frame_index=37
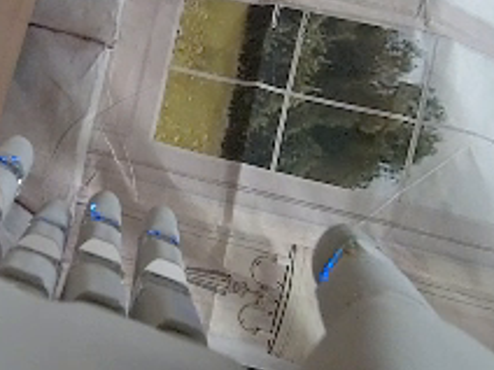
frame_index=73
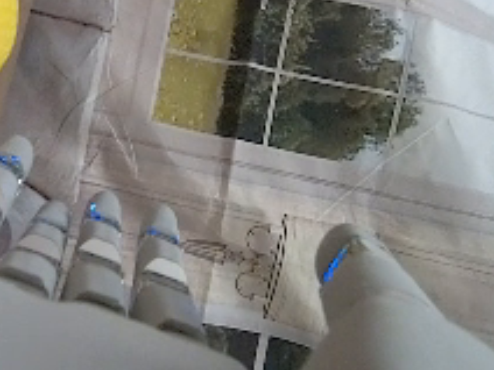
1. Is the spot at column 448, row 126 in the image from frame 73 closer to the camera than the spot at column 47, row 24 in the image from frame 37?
nope
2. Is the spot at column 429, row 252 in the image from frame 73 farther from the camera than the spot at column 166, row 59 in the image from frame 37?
yep
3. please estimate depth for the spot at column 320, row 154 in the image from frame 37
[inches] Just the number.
21.4
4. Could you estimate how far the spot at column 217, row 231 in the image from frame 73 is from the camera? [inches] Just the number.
21.7
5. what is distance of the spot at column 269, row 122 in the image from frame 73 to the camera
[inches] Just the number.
22.1
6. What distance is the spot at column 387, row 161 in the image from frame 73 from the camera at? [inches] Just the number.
23.1
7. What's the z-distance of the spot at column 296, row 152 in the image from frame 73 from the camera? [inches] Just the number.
22.4
